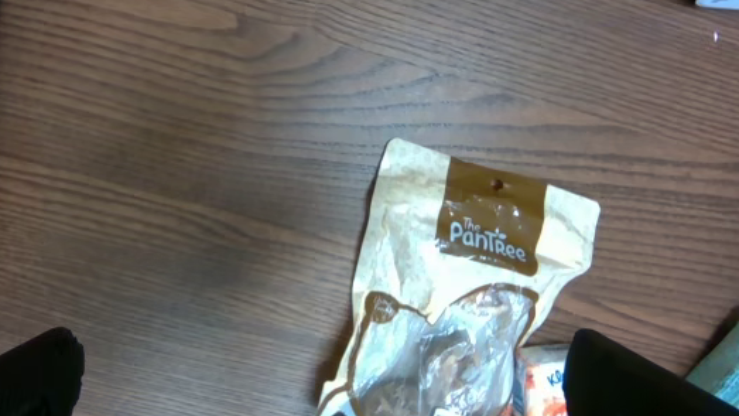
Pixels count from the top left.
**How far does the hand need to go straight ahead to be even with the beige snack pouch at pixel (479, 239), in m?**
0.175 m in the pointing direction.

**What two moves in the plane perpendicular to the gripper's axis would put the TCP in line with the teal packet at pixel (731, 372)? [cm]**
The gripper should go 28.4 cm right and 17.6 cm down.

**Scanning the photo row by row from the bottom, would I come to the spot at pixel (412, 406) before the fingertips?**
Yep.

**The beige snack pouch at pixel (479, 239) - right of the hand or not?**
Yep.

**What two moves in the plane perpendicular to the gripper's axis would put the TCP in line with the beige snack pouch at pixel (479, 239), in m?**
Move 0.102 m right and 0.081 m down.

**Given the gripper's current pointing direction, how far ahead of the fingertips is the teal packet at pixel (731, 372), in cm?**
15.6 cm forward.

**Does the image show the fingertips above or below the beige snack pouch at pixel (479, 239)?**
In the image, the fingertips are below the beige snack pouch at pixel (479, 239).

